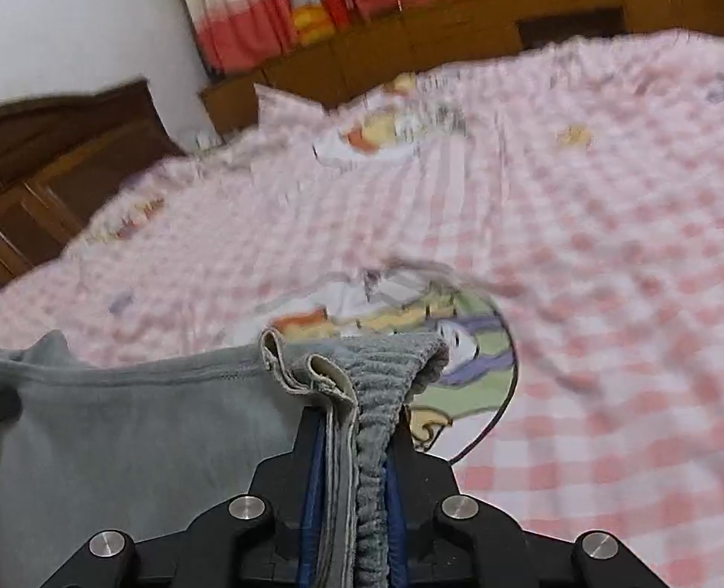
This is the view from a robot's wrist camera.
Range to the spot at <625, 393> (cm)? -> Roughly 24.3 cm from the viewpoint.
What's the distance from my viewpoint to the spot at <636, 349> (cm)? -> Estimated at 26.8 cm.
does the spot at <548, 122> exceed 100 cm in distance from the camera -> No
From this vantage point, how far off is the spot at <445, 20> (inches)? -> 74.9 in.
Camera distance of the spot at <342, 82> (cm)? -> It's 214.8 cm away.
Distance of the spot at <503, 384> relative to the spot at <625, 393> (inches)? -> I'd say 3.3 in.
